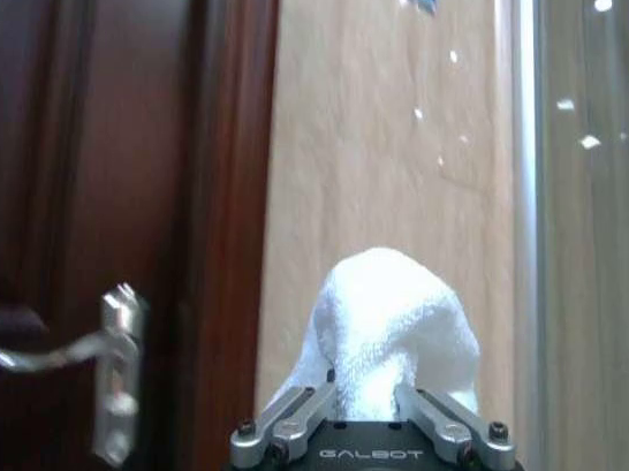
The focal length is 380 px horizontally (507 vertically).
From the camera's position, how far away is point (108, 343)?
0.447m

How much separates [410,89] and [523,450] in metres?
0.518

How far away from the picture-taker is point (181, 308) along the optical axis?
17.50 inches

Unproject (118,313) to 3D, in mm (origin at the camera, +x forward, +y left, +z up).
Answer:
(457, 232, -70)

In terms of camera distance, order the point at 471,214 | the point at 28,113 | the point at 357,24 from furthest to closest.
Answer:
the point at 471,214 → the point at 357,24 → the point at 28,113

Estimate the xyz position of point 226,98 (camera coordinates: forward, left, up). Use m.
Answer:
(0.428, 0.097, 0.114)

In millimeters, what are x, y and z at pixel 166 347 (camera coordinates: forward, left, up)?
(472, 182, -104)

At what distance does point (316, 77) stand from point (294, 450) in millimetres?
442

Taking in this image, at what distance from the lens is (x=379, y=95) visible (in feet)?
1.836

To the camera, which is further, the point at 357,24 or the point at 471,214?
the point at 471,214

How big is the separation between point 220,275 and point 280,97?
7.43 inches

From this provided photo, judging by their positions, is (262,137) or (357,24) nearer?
(262,137)

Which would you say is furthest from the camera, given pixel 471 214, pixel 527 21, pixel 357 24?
pixel 527 21

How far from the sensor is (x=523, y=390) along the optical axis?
0.648m

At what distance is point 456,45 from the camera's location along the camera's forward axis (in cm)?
66.0

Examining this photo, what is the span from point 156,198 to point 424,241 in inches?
15.07

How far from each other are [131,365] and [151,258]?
0.098 metres

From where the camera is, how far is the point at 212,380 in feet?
1.278

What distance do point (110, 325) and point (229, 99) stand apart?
0.796 ft

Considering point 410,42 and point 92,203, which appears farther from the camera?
point 410,42

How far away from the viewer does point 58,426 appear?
424 mm

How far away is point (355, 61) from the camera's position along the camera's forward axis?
0.544m

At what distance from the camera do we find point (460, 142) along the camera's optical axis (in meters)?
0.641
